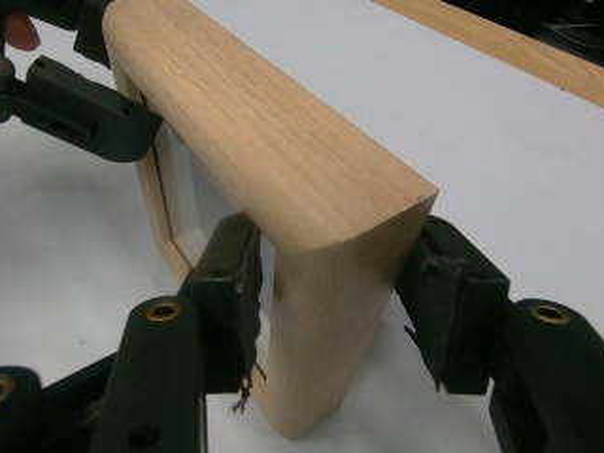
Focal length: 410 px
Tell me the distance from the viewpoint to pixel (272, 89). Roughly 96 mm from the viewpoint.
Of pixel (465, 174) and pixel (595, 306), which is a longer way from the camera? Looks like pixel (465, 174).
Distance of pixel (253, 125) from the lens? Pixel (253, 125) sits about 86 mm away.
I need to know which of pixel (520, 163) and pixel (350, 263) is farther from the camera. I'd go with pixel (520, 163).
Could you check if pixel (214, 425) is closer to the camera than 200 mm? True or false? true
